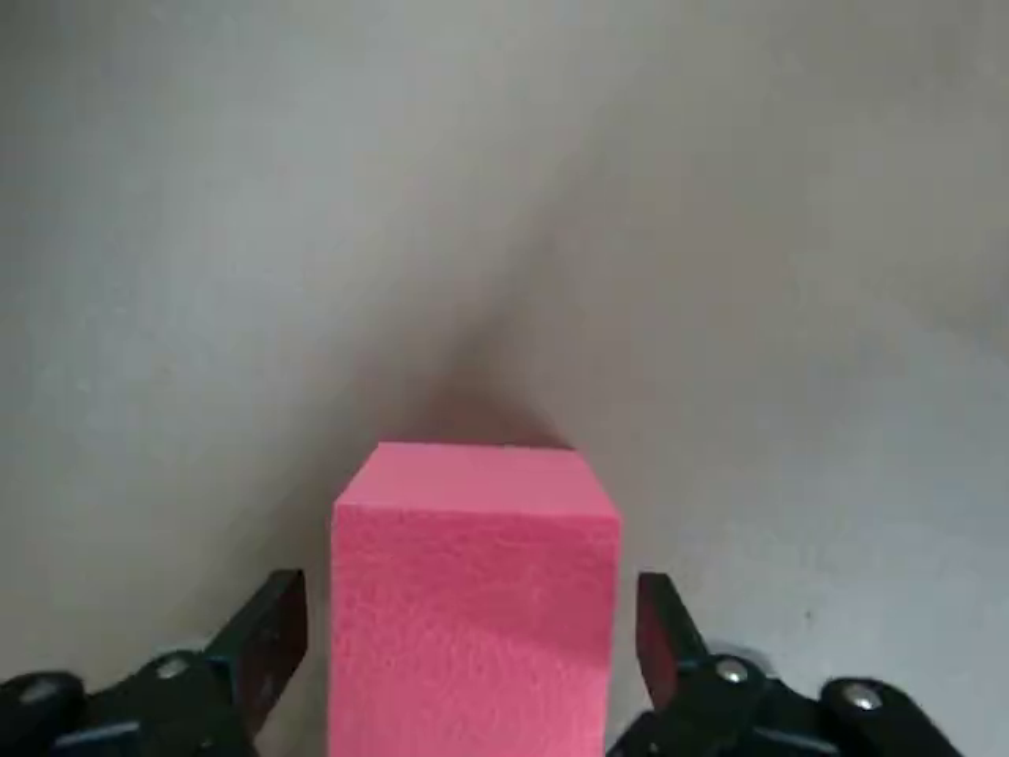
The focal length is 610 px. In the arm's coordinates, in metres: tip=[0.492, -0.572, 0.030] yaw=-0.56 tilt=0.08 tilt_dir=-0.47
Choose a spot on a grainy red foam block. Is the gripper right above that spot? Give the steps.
Grainy red foam block: at (475, 600)
Going straight down, the gripper lands at: (474, 585)
Error right in the image: about -0.001 m
Error up in the image: about 0.016 m (as if seen from straight overhead; perspective puts the point's pixel below the landing spot)
Image right, in the arm's axes = (cos(yaw), sin(yaw)) = (cos(-0.56), sin(-0.56)) = (0.847, -0.531)
Image up, in the arm's axes = (-sin(yaw), cos(yaw)) = (0.531, 0.847)
Move = error right * image right + error up * image up = -0.001 * (0.847, -0.531) + 0.016 * (0.531, 0.847) = (0.008, 0.014) m
New position = tip + move = (0.492, -0.572) + (0.008, 0.014) = (0.500, -0.558) m
Distance to move = sqrt(0.008^2 + 0.014^2) = 0.016 m
Lined up (within 0.02 m)? 0.016 < 0.02, so yes
